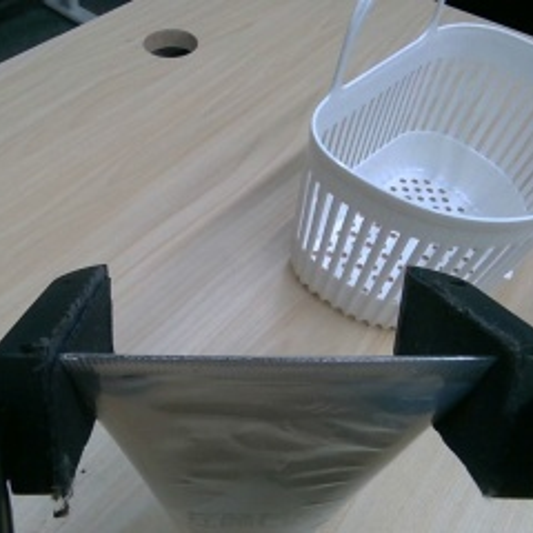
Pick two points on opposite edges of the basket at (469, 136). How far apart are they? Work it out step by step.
True span ≈ 17.4 cm
Opposite edges: (390, 324), (507, 31)
Apparent span = √((507 − 390)² + (324 − 31)²) = 315 px
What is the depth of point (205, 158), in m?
0.347
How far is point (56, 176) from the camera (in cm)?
33.3
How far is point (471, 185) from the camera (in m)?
0.319
